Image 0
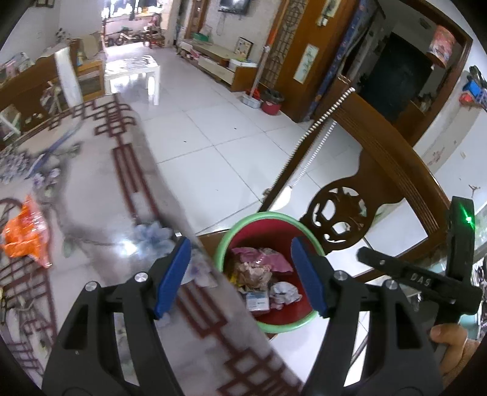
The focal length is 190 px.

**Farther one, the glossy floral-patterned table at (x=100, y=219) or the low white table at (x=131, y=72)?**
low white table

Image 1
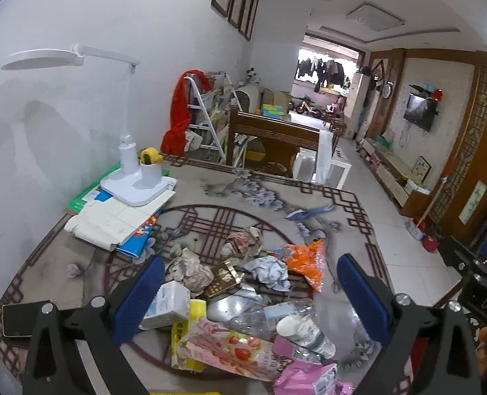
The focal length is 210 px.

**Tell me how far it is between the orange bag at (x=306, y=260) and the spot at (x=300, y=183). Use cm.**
39

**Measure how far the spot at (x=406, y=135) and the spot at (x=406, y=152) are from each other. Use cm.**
31

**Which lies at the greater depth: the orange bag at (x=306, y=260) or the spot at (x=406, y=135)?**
spot at (x=406, y=135)

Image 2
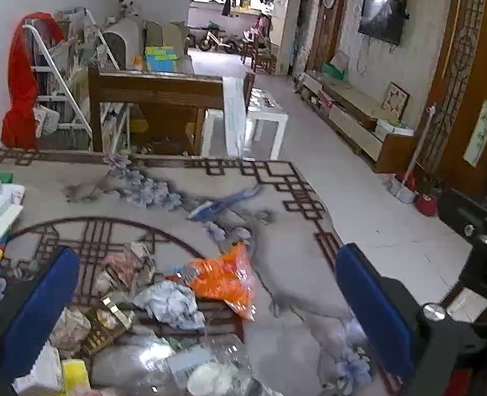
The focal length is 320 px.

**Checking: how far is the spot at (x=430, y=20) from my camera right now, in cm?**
216

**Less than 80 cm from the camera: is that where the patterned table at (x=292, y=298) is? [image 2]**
Yes.

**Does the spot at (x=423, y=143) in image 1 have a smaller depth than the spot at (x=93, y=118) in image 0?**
No.

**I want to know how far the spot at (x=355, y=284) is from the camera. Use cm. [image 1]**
9

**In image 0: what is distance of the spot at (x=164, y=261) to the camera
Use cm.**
9

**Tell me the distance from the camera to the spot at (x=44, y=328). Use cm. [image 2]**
8

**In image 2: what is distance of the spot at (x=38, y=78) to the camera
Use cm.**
89

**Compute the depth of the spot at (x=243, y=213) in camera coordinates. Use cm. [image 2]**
63

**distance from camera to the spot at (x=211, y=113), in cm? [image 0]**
178

